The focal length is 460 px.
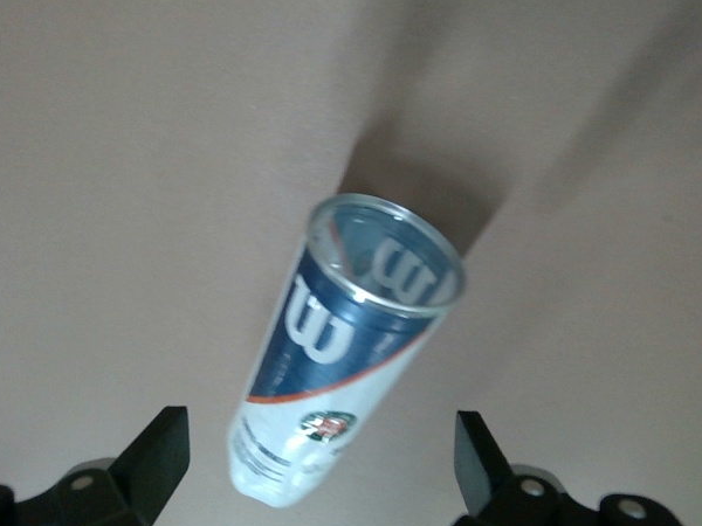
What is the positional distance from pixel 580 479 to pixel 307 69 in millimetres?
325

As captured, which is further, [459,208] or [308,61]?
[459,208]

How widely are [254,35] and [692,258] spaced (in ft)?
0.739

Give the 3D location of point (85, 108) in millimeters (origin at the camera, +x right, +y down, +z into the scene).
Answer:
(-138, -81, 235)

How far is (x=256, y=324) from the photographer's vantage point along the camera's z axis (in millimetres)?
300

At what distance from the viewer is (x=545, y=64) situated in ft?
0.592

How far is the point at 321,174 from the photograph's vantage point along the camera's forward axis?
229 mm

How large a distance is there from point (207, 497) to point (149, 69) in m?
0.417

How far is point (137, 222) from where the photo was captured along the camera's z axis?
272 millimetres

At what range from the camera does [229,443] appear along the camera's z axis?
290mm

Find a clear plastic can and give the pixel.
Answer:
(336, 372)

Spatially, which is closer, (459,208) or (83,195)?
(459,208)

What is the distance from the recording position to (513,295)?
0.801 ft

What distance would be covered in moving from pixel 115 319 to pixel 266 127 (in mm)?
200

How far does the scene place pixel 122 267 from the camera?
29.7 cm

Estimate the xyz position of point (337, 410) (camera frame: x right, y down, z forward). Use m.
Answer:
(-0.006, 0.072, 0.218)

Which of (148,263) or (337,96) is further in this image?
(148,263)

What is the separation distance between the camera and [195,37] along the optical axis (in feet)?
0.668
